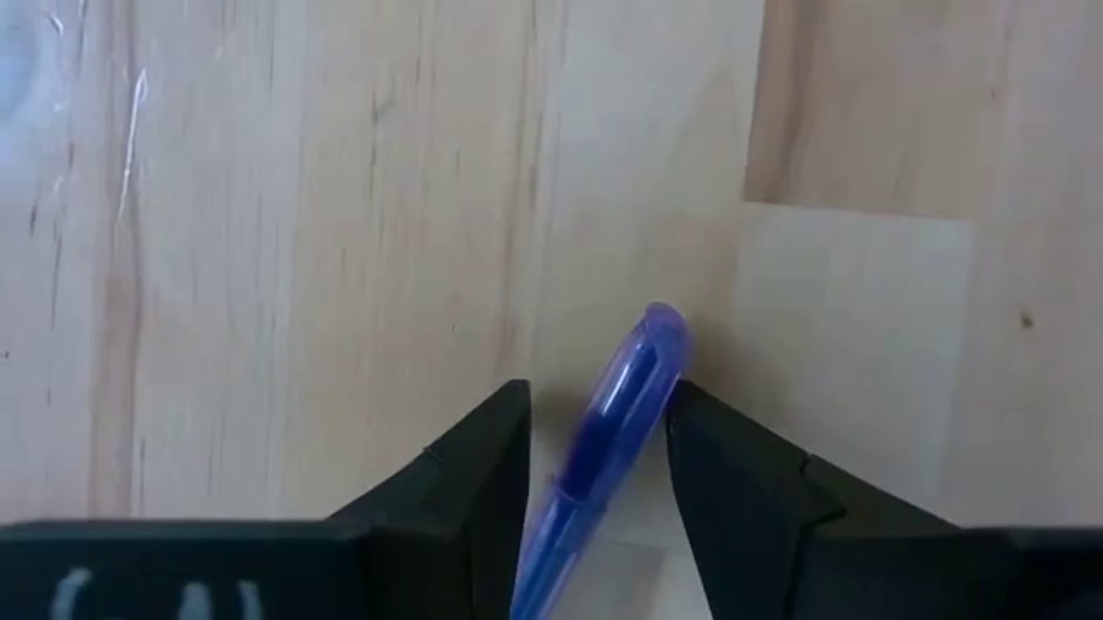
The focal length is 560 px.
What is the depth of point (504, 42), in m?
0.100
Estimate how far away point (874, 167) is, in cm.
9.5
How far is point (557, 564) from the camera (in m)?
0.103
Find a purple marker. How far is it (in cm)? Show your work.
Location: (612, 433)
Edge pixels: (569, 451), (623, 478)
Size in the image = √((623 - 569)² + (478 - 451)²) = 60 px
Physical size ≈ 1.1 cm
Depth = focal length × physical size / size in the image = 560 × 1.1 / 60 = 10.3 cm
